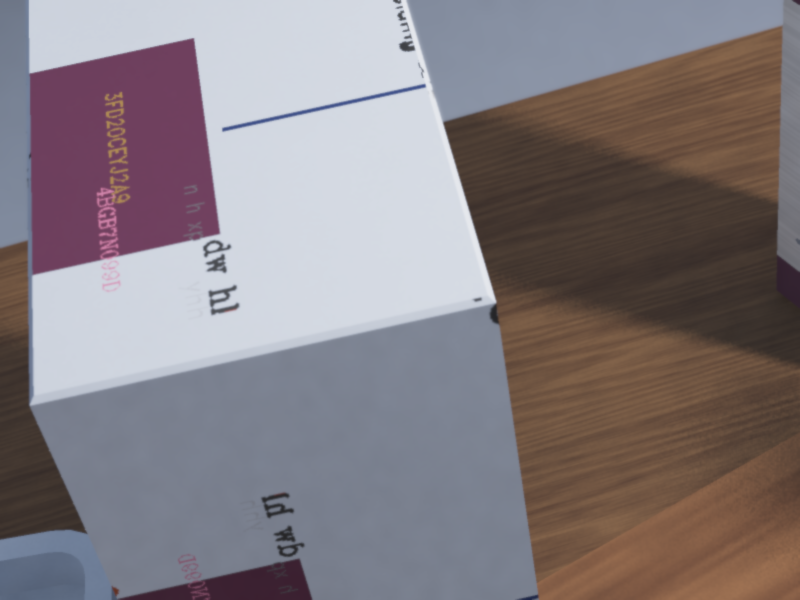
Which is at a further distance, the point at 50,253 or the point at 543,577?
the point at 543,577

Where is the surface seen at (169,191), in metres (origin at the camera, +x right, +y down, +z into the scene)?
(-0.032, -0.015, 0.236)

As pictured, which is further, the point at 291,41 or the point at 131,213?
the point at 291,41

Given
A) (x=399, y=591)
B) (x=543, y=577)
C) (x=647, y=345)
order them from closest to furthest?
(x=399, y=591)
(x=543, y=577)
(x=647, y=345)

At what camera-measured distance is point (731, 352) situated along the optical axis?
46.9 cm

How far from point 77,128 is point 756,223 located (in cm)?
29.7

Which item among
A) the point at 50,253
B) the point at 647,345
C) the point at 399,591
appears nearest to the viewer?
the point at 50,253

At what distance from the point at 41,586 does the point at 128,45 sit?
0.713 ft

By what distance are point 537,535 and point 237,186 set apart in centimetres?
22.2

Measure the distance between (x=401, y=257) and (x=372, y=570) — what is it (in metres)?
0.053

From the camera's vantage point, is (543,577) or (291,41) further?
(543,577)

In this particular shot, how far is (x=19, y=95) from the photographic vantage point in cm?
169.7

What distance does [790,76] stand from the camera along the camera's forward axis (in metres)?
0.423

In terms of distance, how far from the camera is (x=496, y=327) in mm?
216

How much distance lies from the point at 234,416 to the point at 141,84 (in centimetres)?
6.2

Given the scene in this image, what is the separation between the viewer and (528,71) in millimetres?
1608

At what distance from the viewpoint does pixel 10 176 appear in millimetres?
1608

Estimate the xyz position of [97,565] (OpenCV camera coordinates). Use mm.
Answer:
(-76, 67, 425)

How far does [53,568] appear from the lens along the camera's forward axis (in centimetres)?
43.5

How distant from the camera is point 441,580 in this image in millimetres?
252

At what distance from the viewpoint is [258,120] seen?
0.245m

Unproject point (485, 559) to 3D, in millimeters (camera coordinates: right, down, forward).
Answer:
(13, 39, 250)

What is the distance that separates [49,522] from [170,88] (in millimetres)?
236
